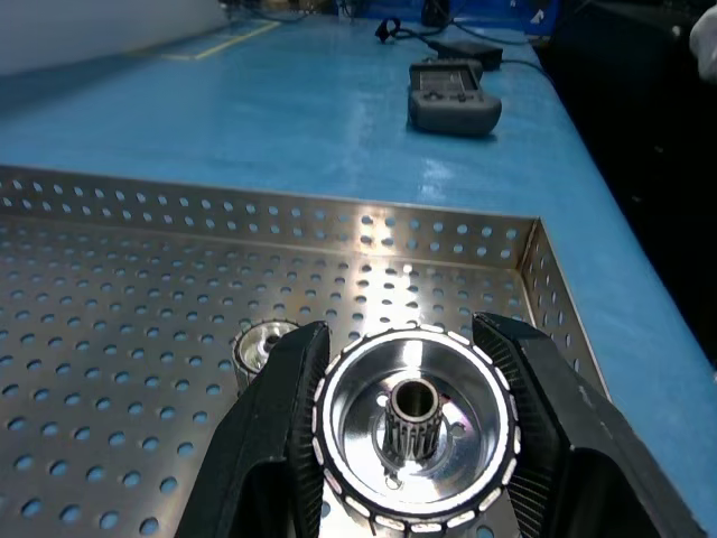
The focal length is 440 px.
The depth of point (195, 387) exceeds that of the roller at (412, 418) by 126 millimeters.
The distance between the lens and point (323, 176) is 372 millimeters.
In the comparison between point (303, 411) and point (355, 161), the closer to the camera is point (303, 411).
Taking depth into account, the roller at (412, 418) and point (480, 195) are 307 millimeters apart.
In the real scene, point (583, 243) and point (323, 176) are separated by 208 millimeters, point to point.
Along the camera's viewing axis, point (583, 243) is 312 millimeters out.
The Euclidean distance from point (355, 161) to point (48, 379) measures 284 millimeters.
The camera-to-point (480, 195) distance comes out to 357 millimeters.
